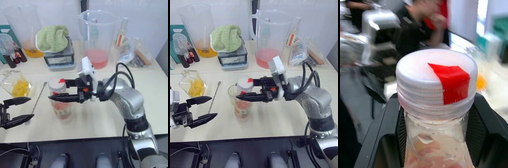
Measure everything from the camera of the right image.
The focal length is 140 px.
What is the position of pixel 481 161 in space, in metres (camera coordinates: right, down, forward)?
(0.028, 0.038, 0.067)

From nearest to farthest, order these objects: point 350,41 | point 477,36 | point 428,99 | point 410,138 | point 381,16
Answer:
1. point 428,99
2. point 410,138
3. point 381,16
4. point 350,41
5. point 477,36

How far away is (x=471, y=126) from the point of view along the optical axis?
0.232 feet

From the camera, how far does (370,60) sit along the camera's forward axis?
0.642ft

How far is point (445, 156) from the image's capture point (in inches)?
3.17

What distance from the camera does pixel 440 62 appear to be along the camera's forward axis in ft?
0.205

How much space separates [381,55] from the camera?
0.194 meters

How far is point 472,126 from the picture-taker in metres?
0.070

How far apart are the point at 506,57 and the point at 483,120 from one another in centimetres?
55.5

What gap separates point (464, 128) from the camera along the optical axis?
7.4cm

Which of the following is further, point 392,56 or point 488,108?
point 392,56

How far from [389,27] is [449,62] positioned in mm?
145

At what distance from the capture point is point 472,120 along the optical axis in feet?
0.225

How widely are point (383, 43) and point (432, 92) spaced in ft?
0.514

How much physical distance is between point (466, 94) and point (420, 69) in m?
0.023

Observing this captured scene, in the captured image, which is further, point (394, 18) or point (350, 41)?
point (350, 41)

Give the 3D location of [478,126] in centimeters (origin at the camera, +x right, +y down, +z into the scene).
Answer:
(2.5, 1.9, 6.4)

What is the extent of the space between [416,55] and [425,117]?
31 mm

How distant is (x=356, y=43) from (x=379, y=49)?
9.6cm

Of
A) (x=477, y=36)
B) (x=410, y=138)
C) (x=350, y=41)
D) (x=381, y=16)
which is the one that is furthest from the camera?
(x=477, y=36)

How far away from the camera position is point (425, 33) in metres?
0.290

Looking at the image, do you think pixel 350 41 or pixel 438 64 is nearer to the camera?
pixel 438 64

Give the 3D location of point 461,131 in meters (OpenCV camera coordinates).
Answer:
(0.020, 0.025, 0.074)
